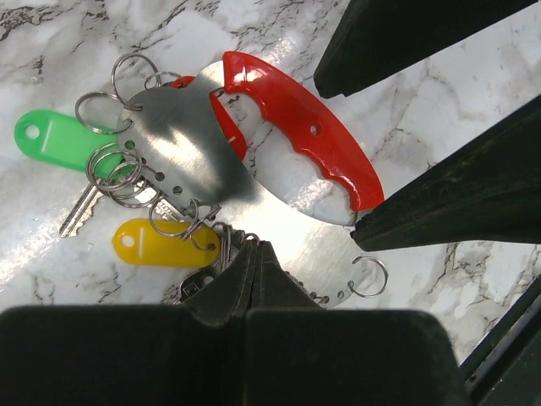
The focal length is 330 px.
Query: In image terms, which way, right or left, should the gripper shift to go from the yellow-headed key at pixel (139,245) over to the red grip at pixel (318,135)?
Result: Right.
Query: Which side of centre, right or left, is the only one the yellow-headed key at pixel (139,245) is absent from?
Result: Right.
